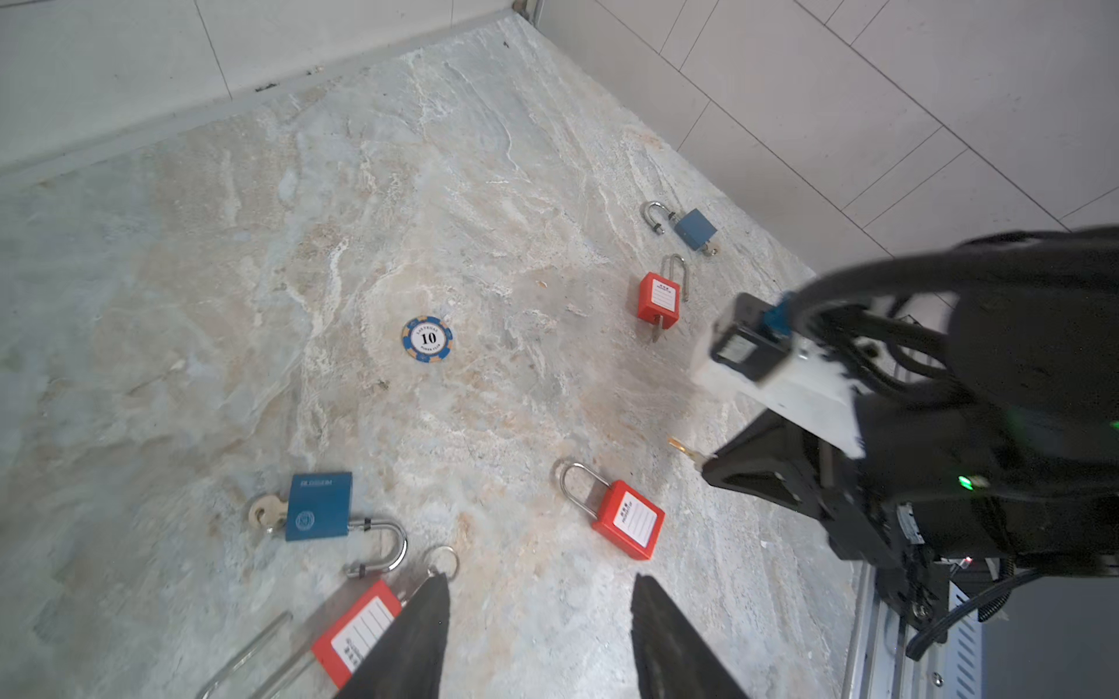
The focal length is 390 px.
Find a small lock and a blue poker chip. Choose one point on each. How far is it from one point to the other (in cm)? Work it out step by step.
Small lock: pixel (627, 518), depth ≈ 29.9 cm
Blue poker chip: pixel (429, 341), depth ≈ 32.4 cm
Gap across the image ≈ 20.4 cm
Depth gap = 32.4 − 29.9 = 2.5 cm
Total distance = √(gap across the image² + depth gap²) = √(20.4² + 2.5²) = 20.6 cm
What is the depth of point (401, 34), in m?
0.486
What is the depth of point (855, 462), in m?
0.208
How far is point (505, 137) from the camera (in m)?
0.459
